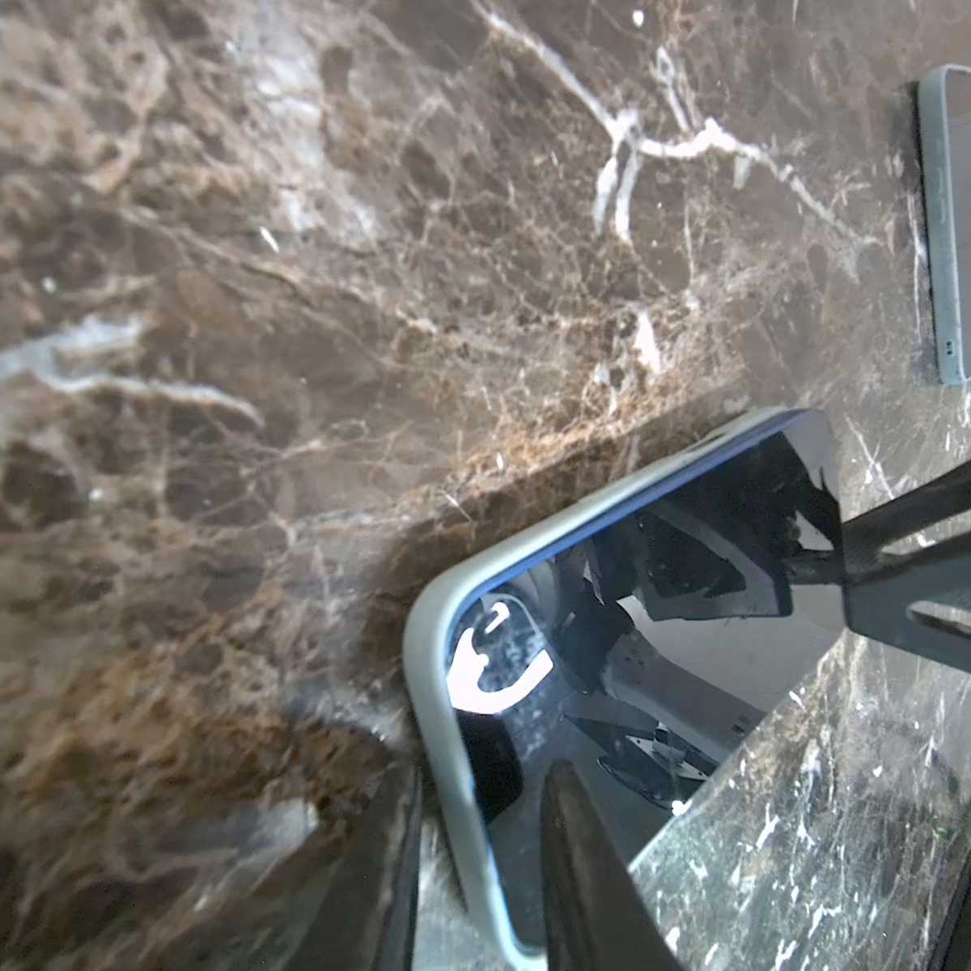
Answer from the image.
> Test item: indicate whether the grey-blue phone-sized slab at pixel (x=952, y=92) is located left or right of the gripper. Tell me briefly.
Going by the photo, right.
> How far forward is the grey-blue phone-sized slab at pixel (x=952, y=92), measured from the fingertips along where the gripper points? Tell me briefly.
Around 260 mm forward.
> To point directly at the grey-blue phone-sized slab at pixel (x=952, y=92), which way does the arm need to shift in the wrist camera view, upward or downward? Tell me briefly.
Move the hand up.
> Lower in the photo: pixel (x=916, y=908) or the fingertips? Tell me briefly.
In the photo, pixel (x=916, y=908) appears lower than the fingertips.
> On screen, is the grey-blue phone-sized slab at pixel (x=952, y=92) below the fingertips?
No.
